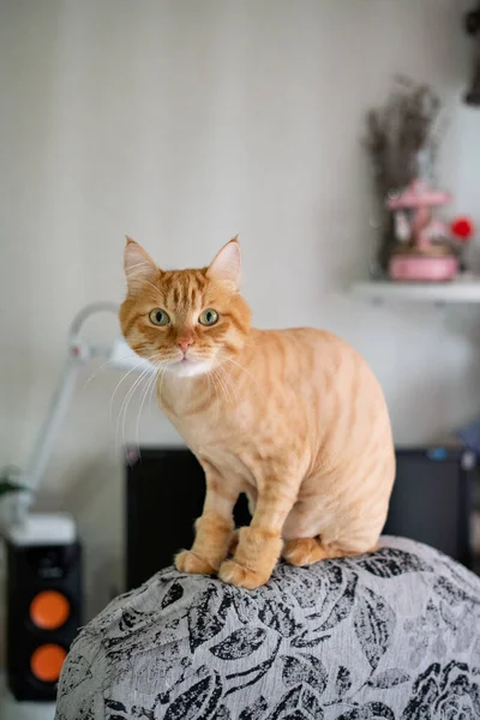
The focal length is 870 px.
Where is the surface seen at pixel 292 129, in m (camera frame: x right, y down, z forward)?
(0.16, -0.71, 2.68)

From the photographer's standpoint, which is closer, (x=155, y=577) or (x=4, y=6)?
(x=155, y=577)

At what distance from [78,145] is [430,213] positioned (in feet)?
3.47

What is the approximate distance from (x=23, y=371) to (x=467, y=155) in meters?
1.56

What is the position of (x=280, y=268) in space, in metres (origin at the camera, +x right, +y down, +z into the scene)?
(0.12, -0.28, 2.70)

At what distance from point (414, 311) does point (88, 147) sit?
1.14 m

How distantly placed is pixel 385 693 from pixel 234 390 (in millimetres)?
396

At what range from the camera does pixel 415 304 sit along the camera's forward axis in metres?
2.81

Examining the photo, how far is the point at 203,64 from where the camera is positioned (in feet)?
8.62

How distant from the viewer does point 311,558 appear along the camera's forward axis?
1.07m

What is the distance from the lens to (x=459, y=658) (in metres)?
1.05

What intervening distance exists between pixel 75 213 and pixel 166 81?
1.58 feet

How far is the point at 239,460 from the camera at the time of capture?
3.24ft

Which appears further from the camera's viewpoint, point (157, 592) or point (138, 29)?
point (138, 29)

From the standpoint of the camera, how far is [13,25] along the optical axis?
253 centimetres

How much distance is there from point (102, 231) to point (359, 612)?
1813 mm

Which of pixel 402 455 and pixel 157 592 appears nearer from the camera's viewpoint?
pixel 157 592

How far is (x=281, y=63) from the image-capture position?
266 cm

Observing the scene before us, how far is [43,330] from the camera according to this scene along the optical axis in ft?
8.61

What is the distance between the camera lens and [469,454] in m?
2.55

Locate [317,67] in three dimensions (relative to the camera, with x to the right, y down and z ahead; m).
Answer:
(0.24, -0.90, 2.69)
